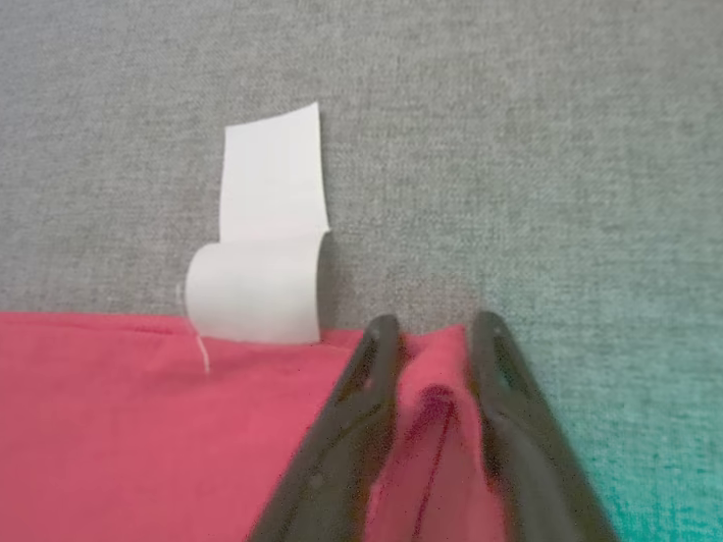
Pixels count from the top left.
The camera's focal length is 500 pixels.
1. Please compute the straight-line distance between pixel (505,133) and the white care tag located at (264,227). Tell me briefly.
~2.4 inches
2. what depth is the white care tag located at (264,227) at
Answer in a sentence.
The white care tag located at (264,227) sits about 4.8 inches away.
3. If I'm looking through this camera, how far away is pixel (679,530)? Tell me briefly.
Estimated at 3.1 inches.
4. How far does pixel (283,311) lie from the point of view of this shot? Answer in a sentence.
I'd say 4.2 inches.
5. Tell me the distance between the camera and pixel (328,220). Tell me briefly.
Somewhere near 4.8 inches.
